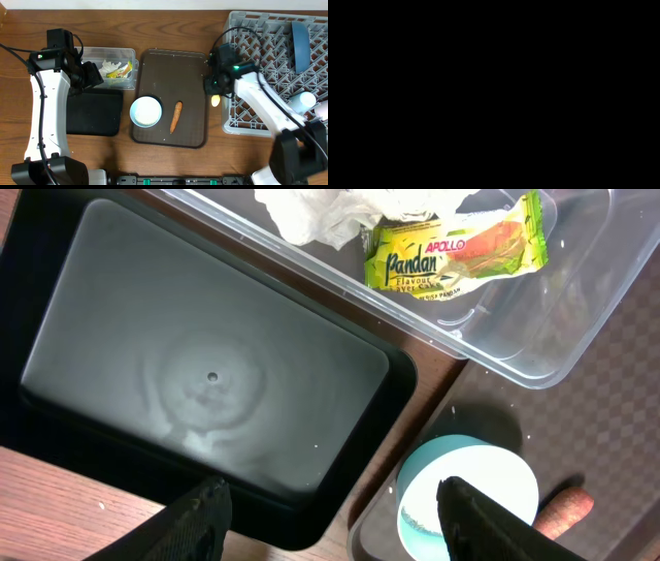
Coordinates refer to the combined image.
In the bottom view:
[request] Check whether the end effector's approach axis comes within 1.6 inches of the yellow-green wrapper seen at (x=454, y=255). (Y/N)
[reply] N
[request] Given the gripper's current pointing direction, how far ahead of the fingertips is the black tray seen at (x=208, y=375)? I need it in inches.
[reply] around 6.7 inches
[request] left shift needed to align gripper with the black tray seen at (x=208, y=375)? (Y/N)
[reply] Y
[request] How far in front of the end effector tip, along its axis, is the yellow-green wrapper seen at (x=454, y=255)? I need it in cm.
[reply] around 19.3 centimeters
